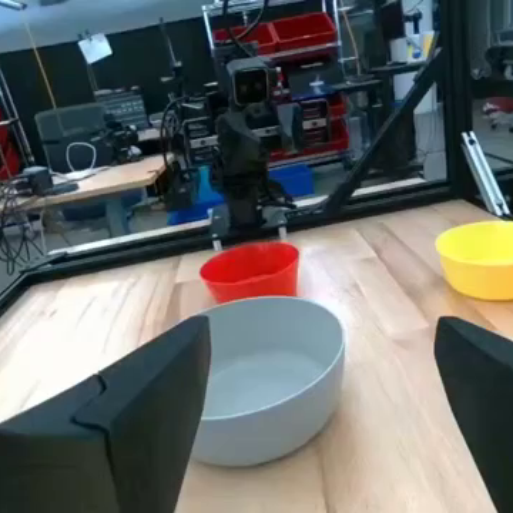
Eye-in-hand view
how far forward along the gripper's axis is the grey bowl near [275, 376] relative to the finger tips -> 9.8 in
What would it take, sideways and vertically, for the arm to point at the grey bowl near [275, 376]? -> 0.7 in left, 7.0 in down
How far is the yellow bowl near [482, 272] beyond where the jaws currently end, along the gripper axis? -> 12.8 in
Need to know: does aligning with the yellow bowl near [482, 272] require a leftward move of the jaws? Answer yes or no. -> no
